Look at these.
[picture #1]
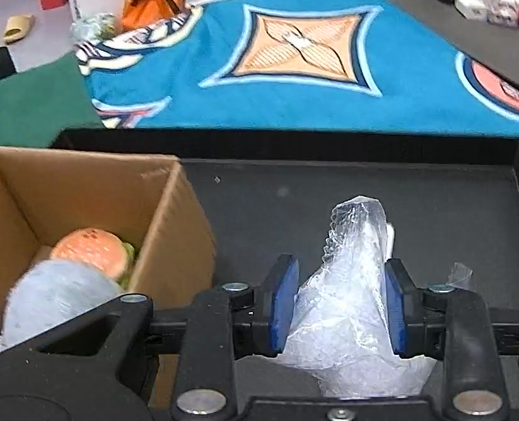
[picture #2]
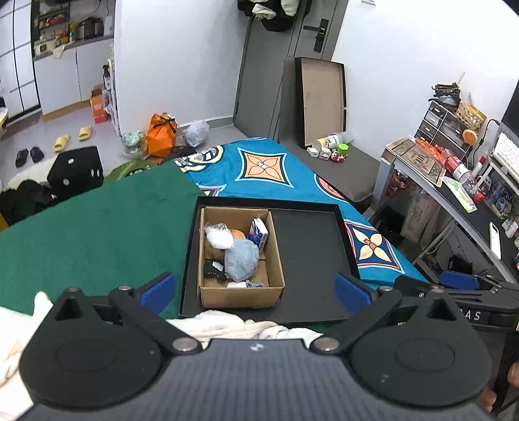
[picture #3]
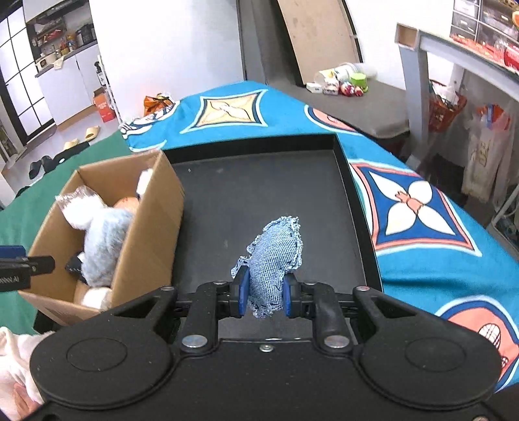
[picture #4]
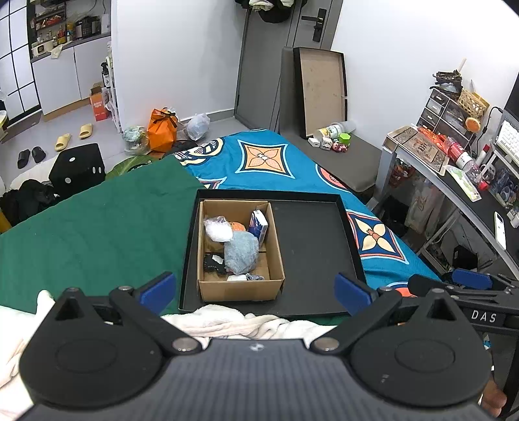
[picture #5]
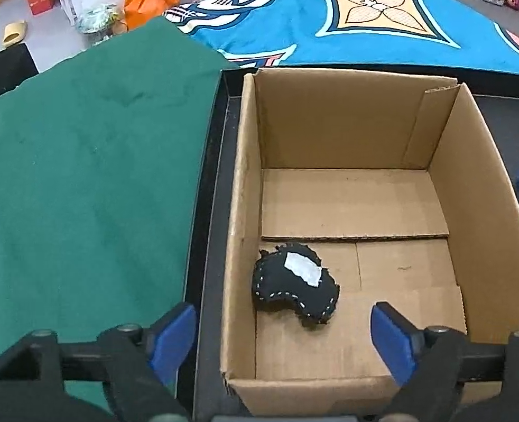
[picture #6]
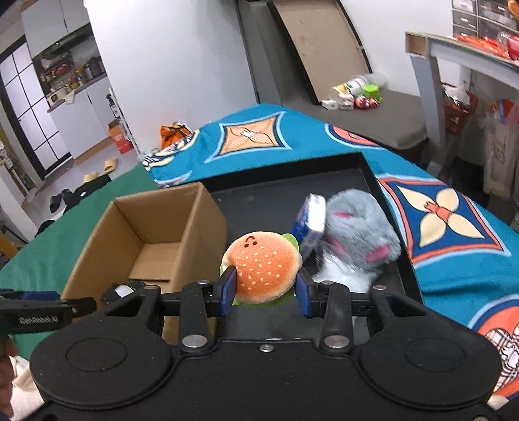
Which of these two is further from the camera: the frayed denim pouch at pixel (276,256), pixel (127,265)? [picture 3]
pixel (127,265)

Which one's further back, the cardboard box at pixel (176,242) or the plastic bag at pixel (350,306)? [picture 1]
the cardboard box

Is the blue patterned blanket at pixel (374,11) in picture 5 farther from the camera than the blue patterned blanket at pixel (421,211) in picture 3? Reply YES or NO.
YES

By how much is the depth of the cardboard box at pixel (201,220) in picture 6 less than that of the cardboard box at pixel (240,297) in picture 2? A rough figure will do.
17 cm

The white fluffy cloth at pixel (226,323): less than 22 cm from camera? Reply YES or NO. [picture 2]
NO

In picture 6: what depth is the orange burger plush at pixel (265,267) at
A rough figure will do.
about 13 cm

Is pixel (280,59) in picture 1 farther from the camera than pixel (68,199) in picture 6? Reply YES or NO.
NO

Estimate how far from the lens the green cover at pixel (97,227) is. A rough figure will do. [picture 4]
about 55 cm

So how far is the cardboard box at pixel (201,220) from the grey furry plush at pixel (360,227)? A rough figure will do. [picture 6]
about 17 cm

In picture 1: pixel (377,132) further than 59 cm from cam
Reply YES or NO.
NO

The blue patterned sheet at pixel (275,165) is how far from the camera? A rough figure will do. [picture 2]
about 84 cm

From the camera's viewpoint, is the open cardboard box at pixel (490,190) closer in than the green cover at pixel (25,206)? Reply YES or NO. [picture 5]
YES

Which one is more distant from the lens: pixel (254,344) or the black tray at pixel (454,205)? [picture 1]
the black tray at pixel (454,205)

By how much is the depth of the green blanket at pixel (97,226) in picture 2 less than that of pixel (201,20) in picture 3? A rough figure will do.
59 cm

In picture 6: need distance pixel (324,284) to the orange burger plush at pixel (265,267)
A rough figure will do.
about 4 cm

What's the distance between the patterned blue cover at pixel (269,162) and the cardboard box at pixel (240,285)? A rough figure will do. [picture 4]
about 50 cm

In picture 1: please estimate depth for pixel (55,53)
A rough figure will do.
about 154 cm

